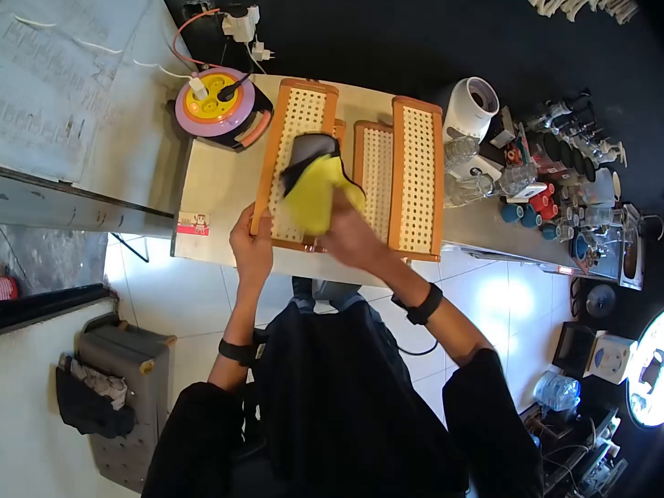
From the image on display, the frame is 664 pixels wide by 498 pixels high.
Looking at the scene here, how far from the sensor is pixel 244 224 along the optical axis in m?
0.412

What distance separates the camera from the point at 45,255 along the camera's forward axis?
3.773ft

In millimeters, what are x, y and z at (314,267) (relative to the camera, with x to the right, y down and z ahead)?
(-40, 43, 659)

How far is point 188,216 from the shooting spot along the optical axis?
56.9 cm

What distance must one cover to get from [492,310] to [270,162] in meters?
1.886

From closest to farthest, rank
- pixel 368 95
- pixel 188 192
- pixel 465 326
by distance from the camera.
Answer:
pixel 465 326 → pixel 188 192 → pixel 368 95

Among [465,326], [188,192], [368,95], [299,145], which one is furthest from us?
[368,95]

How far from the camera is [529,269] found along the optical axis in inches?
67.95

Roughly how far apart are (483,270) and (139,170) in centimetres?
191.0

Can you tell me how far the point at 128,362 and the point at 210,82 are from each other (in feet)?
3.824

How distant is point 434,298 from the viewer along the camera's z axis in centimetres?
38.3

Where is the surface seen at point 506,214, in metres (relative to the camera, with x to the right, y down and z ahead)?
(0.599, -0.108, 0.806)

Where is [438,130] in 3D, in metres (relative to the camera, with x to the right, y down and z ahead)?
(0.219, -0.228, 0.487)

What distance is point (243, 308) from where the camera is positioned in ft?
1.295

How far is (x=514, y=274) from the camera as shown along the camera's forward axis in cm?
173.0

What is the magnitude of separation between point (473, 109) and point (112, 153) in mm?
841

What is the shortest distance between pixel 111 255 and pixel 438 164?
5.617 feet

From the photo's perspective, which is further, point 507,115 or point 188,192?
point 507,115

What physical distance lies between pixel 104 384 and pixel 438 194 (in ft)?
4.496

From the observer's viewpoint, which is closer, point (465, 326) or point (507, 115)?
point (465, 326)

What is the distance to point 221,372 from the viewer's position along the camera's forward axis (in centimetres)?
36.8

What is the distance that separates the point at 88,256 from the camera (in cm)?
125.0
